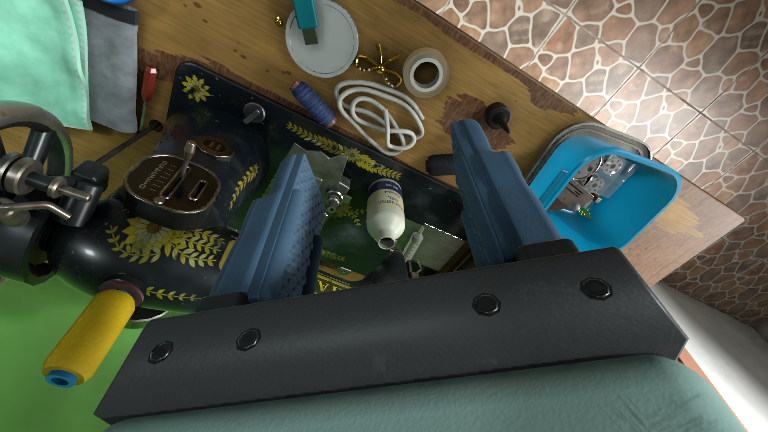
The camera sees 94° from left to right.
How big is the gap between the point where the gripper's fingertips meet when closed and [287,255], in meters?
0.07

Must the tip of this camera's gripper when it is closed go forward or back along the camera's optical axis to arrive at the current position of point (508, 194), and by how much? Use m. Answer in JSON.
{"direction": "back", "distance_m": 0.055}

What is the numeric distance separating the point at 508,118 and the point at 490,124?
0.059ft

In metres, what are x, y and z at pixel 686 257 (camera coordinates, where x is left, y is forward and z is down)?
(-0.429, 0.507, 0.059)

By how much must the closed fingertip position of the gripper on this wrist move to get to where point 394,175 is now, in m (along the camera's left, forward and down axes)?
(-0.012, 0.255, -0.025)

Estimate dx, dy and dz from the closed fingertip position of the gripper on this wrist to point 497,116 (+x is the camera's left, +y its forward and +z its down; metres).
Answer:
(-0.112, 0.201, -0.077)

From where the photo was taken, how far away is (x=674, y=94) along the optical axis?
1.14 metres

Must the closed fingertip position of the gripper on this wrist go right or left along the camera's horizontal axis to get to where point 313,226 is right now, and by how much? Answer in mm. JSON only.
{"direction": "left", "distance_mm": 27}

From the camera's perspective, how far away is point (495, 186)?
0.331 ft

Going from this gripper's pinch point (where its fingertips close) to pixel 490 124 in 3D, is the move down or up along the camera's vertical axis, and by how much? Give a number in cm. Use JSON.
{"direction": "up", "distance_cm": 7.2}

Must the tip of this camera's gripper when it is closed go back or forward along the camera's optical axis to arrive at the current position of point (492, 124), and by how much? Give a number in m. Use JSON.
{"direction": "forward", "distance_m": 0.211}

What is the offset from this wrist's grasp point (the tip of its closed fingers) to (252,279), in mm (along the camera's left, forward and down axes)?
(34, -59, 38)

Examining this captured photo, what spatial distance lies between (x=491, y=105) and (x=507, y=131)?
43 mm

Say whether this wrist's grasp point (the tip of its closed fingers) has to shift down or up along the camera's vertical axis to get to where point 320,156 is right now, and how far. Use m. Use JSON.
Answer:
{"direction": "up", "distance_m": 0.040}

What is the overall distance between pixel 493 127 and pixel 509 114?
0.063 ft

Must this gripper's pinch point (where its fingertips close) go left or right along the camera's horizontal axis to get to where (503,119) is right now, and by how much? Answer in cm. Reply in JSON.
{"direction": "right", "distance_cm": 11.7}

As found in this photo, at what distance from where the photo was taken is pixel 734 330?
1.73m

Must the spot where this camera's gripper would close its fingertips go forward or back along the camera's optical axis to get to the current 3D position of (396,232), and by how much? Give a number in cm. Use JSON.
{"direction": "forward", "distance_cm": 20.6}

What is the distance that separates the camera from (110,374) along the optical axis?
0.46m

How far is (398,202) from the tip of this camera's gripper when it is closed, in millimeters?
226
